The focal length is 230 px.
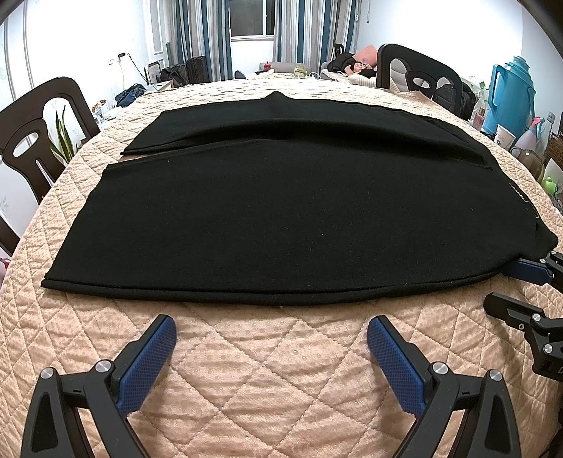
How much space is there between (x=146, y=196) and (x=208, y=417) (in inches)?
6.71

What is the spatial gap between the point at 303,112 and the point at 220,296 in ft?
0.924

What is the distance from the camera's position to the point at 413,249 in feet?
0.474

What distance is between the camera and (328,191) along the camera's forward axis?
180 mm

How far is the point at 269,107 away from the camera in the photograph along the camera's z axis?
1.037 feet

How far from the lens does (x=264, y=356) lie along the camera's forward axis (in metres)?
0.099

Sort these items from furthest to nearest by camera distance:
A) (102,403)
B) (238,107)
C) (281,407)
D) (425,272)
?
(238,107), (425,272), (281,407), (102,403)

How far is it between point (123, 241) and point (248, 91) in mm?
401

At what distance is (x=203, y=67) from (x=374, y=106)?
12.802 ft

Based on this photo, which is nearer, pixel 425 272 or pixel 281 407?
pixel 281 407

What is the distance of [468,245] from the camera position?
14.9 cm

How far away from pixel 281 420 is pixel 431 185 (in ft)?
0.782

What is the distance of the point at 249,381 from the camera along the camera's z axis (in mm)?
90

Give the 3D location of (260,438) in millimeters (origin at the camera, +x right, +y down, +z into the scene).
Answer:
(-8, 91, 71)

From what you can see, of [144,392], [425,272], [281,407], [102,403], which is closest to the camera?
[102,403]

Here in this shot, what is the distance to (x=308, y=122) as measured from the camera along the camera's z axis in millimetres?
242

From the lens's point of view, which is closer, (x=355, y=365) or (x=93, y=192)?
(x=355, y=365)

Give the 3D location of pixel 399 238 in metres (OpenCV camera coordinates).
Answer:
(0.085, 0.005, 0.151)

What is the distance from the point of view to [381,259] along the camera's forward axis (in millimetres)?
138

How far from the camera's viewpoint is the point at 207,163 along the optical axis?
203 millimetres

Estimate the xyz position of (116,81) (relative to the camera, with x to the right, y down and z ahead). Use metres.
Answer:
(-1.606, -1.537, 1.532)

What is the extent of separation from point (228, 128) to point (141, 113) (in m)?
0.273

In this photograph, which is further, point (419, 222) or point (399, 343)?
point (419, 222)
